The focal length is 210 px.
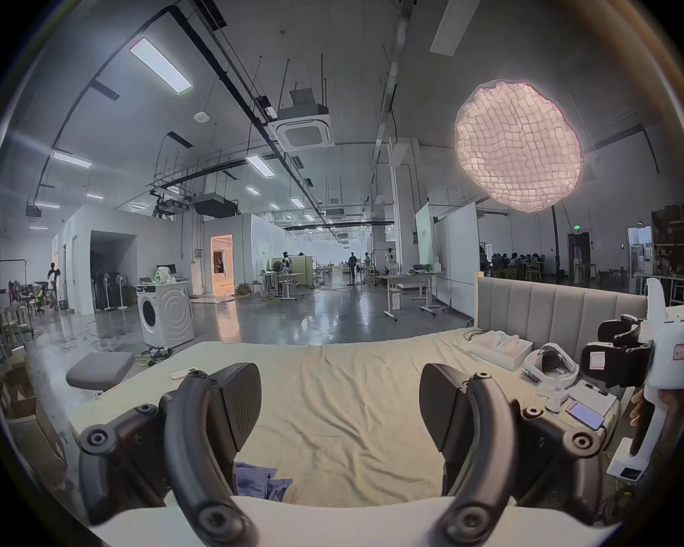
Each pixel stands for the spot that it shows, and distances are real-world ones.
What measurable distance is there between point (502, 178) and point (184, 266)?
8395mm

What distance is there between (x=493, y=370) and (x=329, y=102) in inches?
238.96

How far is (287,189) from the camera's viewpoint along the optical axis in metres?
7.37

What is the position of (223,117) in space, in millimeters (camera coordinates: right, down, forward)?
(-3147, -4129, 3943)

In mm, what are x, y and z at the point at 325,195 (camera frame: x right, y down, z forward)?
(-658, -3089, 7892)

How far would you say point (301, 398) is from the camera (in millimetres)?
675

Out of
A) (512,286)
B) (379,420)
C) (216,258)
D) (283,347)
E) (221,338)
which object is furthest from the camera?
(216,258)

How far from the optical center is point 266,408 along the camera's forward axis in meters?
0.60

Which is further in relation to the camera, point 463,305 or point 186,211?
point 186,211

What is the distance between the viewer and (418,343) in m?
1.14

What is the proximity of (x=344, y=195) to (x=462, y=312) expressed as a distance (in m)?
6.35

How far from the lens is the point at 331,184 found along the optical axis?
7.88m

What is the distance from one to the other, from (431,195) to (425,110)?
2.87 meters

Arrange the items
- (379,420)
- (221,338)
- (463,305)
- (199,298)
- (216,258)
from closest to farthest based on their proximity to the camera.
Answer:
(379,420), (221,338), (463,305), (199,298), (216,258)

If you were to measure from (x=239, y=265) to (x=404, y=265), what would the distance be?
221.22 inches

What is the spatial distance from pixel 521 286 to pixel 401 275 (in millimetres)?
2779

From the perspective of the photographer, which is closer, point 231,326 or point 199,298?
point 231,326

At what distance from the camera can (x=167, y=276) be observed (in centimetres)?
225.7

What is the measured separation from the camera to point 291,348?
1.18m

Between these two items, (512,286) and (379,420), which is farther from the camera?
(512,286)

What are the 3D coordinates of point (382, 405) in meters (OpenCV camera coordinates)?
(0.137, 0.449, 0.608)

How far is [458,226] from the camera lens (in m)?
3.14

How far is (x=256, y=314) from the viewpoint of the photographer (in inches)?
167.70
